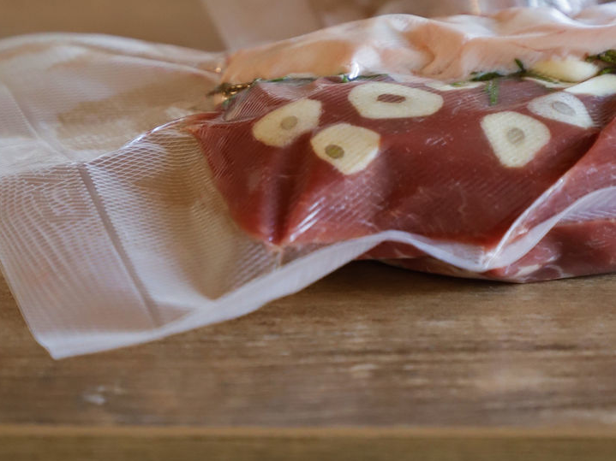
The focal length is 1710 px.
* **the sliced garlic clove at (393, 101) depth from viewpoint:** 0.406 metres.
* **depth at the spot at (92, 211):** 0.405 metres.
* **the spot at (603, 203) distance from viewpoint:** 0.395 metres.
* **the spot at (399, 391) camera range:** 0.381 metres.
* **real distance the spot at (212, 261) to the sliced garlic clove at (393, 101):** 0.058 metres.
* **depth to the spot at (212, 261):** 0.393 metres.
